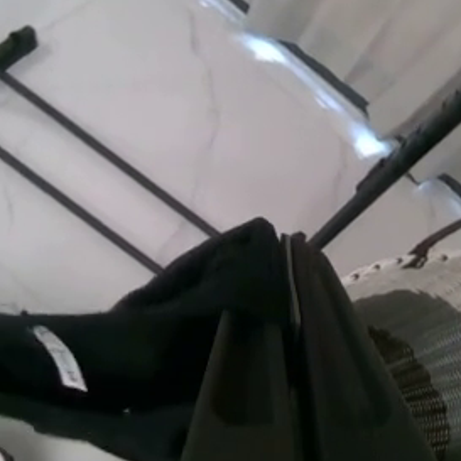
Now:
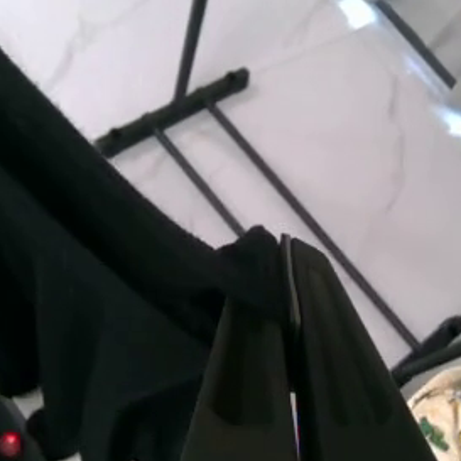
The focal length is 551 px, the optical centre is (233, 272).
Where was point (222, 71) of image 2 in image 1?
[3, 34]
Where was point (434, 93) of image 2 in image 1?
[232, 21]
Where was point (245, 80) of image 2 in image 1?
[32, 39]
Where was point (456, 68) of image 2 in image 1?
out of view
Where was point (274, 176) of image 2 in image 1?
[87, 135]
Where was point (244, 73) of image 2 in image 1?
[28, 32]
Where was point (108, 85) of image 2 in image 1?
out of view
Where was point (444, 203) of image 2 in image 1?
[263, 128]
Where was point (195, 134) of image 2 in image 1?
out of view
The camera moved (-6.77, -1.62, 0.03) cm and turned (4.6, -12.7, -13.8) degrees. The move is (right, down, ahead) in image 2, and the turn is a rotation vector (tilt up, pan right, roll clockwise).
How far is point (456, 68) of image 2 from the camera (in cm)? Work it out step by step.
Same point in image 1: out of view, so can't triangulate
Depth ≈ 136.9 cm
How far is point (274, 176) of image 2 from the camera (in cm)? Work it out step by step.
Same point in image 1: (87, 135)
Lens distortion: small
Without the rotation = (87, 135) rotated by (-4.6, 12.7, 13.8) degrees = (242, 169)
Disparity in x = 242 - 274 = -32 px
Pixels from centre = 242 - 233 = 9 px
Depth = (focal length · move right - pixels from centre · move ahead) / disparity = (551 · (-6.77) - 9 · 0.03) / (-32) = (-3730.27 - 0.27) / (-32) = -3730.54 / (-32) = 116.6 cm
